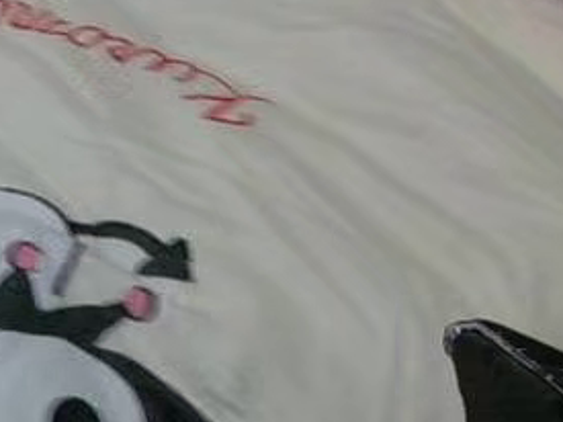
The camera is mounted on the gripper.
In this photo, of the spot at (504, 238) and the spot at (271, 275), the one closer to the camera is the spot at (271, 275).
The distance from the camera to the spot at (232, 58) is 38.0 cm.
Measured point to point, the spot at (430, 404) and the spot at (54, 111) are 17.6 cm apart.
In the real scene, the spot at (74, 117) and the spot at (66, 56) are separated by 4.5 cm, point to point.
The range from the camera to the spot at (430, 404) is 28.5 cm.
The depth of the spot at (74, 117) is 32.2 cm.
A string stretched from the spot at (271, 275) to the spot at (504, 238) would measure 10.2 cm.
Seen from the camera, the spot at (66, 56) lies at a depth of 35.3 cm.
